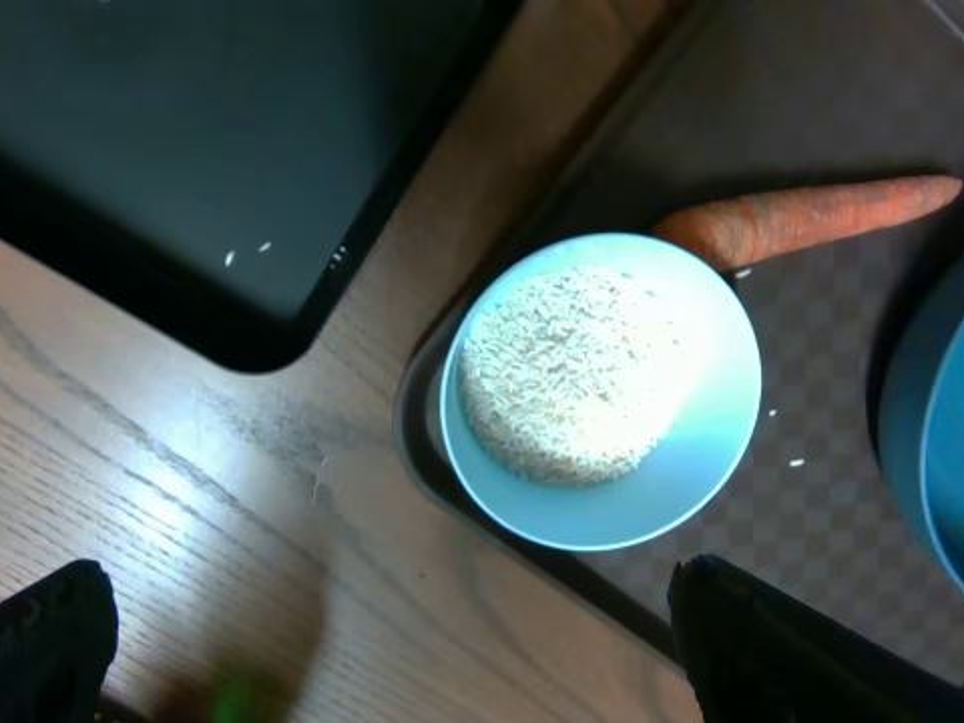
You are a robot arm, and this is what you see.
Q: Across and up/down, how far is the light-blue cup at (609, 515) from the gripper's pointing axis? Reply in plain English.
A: Move 0.090 m right and 0.099 m down.
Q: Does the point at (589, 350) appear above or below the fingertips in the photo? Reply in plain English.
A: The point at (589, 350) appears above the fingertips in the photo.
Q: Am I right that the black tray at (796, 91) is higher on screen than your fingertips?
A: Yes.
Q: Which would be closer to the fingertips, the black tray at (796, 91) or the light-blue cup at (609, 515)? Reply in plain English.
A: The light-blue cup sits closer.
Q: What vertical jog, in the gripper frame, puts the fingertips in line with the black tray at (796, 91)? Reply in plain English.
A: It's 0.056 m up in the gripper's frame.
